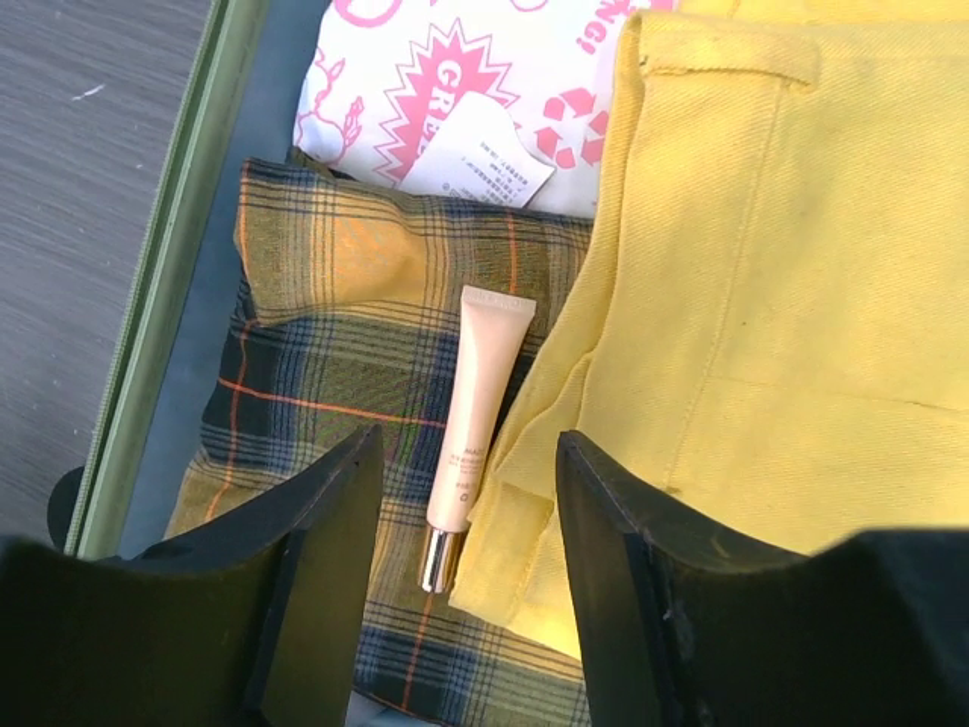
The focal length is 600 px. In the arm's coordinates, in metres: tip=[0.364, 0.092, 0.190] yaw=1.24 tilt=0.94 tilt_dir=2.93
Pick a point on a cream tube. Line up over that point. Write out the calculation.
Cream tube: at (477, 409)
Going straight down, the gripper lands at: (500, 429)
Offset right in the picture ≈ -0.012 m
Offset up in the picture ≈ 0.007 m
Picture right, in the arm's axes = (cos(yaw), sin(yaw)) = (cos(1.24), sin(1.24)) = (0.325, 0.946)
Picture up, in the arm's axes = (-sin(yaw), cos(yaw)) = (-0.946, 0.325)
Move = offset right × picture right + offset up × picture up = -0.012 × (0.325, 0.946) + 0.007 × (-0.946, 0.325) = (-0.011, -0.009) m
New position = tip + move = (0.364, 0.092) + (-0.011, -0.009) = (0.353, 0.083) m
Distance to move = √((-0.011)² + (-0.009)²) = 0.014 m
Lined up before the move (within 0.02 m)? 0.014 < 0.02, so yes
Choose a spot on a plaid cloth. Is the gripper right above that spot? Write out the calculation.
Plaid cloth: at (333, 333)
Going straight down, the gripper lands at: (500, 429)
Offset right in the picture ≈ -0.069 m
Offset up in the picture ≈ 0.038 m
Picture right, in the arm's axes = (cos(yaw), sin(yaw)) = (cos(1.24), sin(1.24)) = (0.325, 0.946)
Picture up, in the arm's axes = (-sin(yaw), cos(yaw)) = (-0.946, 0.325)
Move = offset right × picture right + offset up × picture up = -0.069 × (0.325, 0.946) + 0.038 × (-0.946, 0.325) = (-0.058, -0.053) m
New position = tip + move = (0.364, 0.092) + (-0.058, -0.053) = (0.306, 0.039) m
Distance to move = √((-0.058)² + (-0.053)²) = 0.079 m
Lined up (within 0.02 m)? 0.079 ≥ 0.02, so no
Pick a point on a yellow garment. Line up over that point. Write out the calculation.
Yellow garment: at (757, 303)
Going straight down, the gripper lands at: (500, 429)
Offset right in the picture ≈ 0.089 m
Offset up in the picture ≈ 0.043 m
Picture right, in the arm's axes = (cos(yaw), sin(yaw)) = (cos(1.24), sin(1.24)) = (0.325, 0.946)
Picture up, in the arm's axes = (-sin(yaw), cos(yaw)) = (-0.946, 0.325)
Move = offset right × picture right + offset up × picture up = 0.089 × (0.325, 0.946) + 0.043 × (-0.946, 0.325) = (-0.012, 0.098) m
New position = tip + move = (0.364, 0.092) + (-0.012, 0.098) = (0.352, 0.190) m
Distance to move = √((-0.012)² + 0.098²) = 0.099 m
Lined up before the move (within 0.02 m)? 0.099 ≥ 0.02, so no
